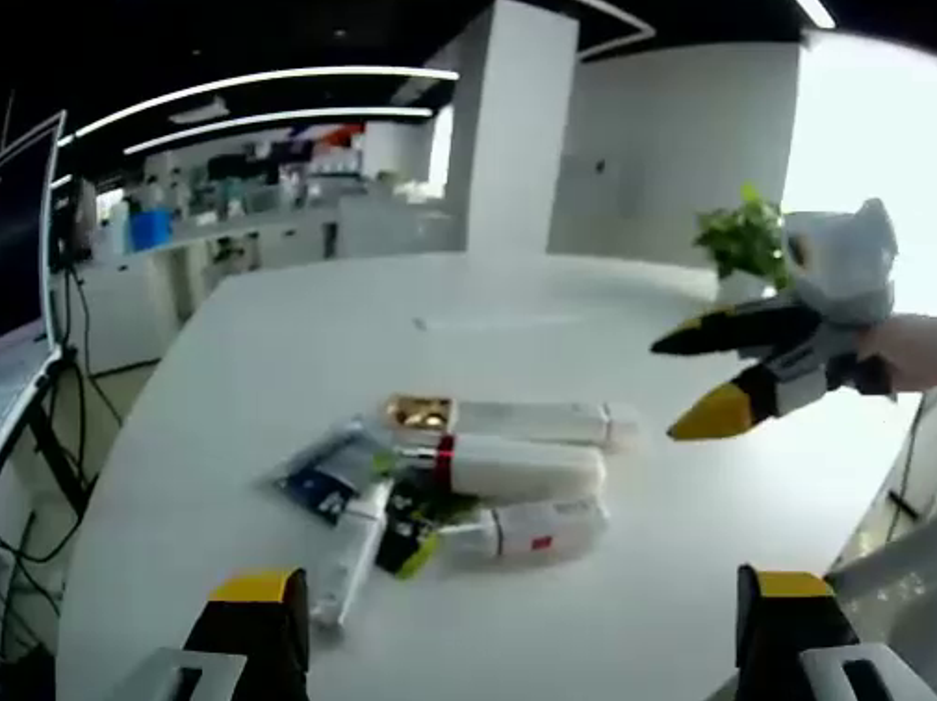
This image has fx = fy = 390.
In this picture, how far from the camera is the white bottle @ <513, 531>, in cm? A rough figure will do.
~25 cm
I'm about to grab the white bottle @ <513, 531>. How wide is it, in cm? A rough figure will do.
~3 cm
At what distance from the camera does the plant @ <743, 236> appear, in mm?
~835 mm
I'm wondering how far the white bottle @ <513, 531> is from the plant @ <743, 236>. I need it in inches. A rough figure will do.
~39 in
